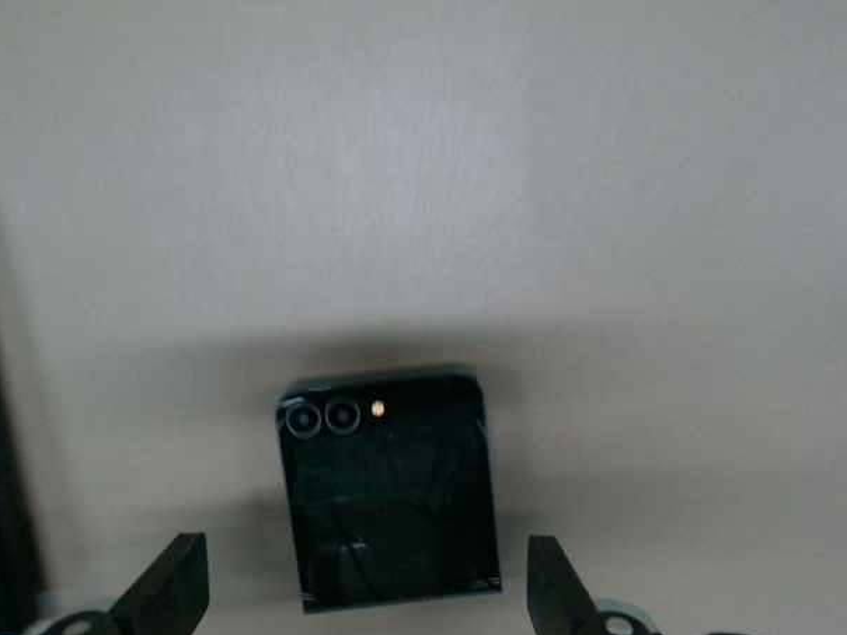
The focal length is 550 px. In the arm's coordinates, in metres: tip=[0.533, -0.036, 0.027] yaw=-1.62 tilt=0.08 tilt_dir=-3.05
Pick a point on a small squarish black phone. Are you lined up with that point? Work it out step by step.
Small squarish black phone: pixel (384, 491)
Where the gripper would land: (371, 518)
Gap right in the picture ≈ 0.006 m
Gap up in the picture ≈ 0.009 m
Picture right, in the arm's axes = (cos(yaw), sin(yaw)) = (cos(-1.62), sin(-1.62)) = (-0.049, -0.999)
Picture up, in the arm's axes = (-sin(yaw), cos(yaw)) = (0.999, -0.049)
Move = gap right * picture right + gap up * picture up = 0.006 * (-0.049, -0.999) + 0.009 * (0.999, -0.049) = (0.009, -0.006) m
New position = tip + move = (0.533, -0.036) + (0.009, -0.006) = (0.542, -0.042) m
Length of the move = sqrt(0.009^2 + (-0.006)^2) = 0.011 m
Lined up (within 0.02 m)? 0.011 < 0.02, so yes
